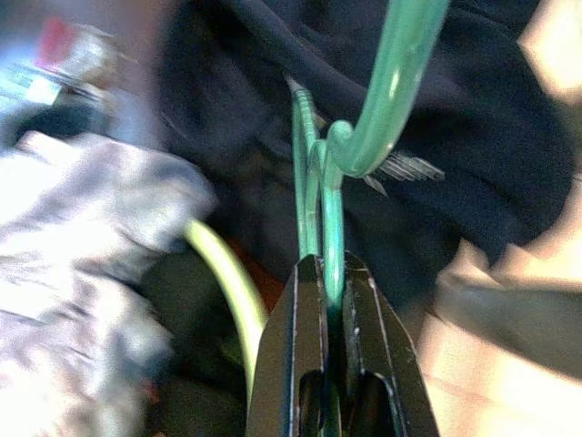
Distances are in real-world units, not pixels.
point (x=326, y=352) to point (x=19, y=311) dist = 8 in
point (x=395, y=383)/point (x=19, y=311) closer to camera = point (x=395, y=383)
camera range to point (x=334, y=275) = 3 in
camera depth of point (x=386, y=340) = 3 in
